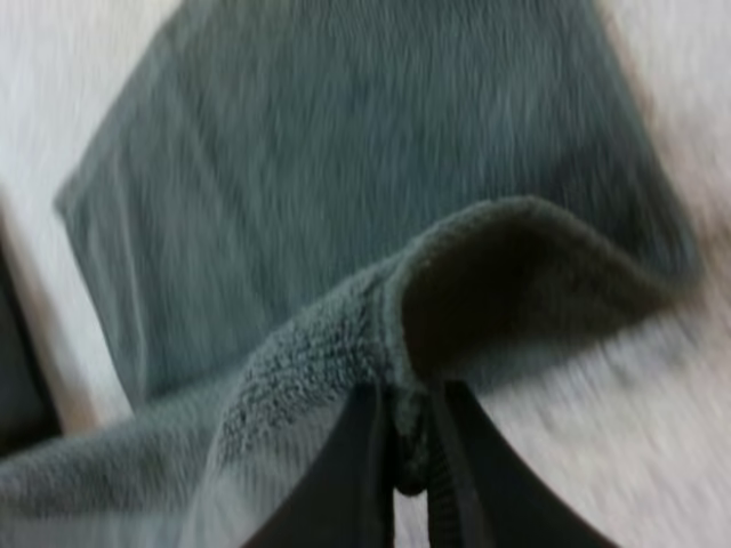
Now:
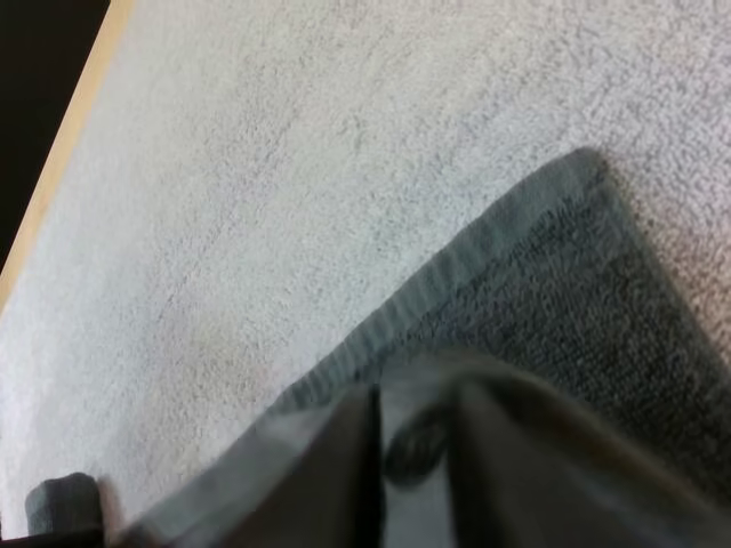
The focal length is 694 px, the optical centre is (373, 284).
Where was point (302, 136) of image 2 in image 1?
out of view
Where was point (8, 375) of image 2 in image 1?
out of view
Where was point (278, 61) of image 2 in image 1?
out of view
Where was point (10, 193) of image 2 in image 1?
out of view
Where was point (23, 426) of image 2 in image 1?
out of view
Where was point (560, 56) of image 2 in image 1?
out of view
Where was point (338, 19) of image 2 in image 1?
out of view
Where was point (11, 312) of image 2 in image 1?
out of view
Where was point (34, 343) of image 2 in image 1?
out of view
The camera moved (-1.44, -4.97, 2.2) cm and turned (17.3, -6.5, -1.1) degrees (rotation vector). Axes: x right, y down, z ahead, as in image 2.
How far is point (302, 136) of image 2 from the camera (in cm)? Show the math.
In image 1: out of view, so can't triangulate
Estimated depth ≈ 27.3 cm
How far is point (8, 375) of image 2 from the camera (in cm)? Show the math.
In image 1: out of view, so can't triangulate
Estimated depth ≈ 61.8 cm
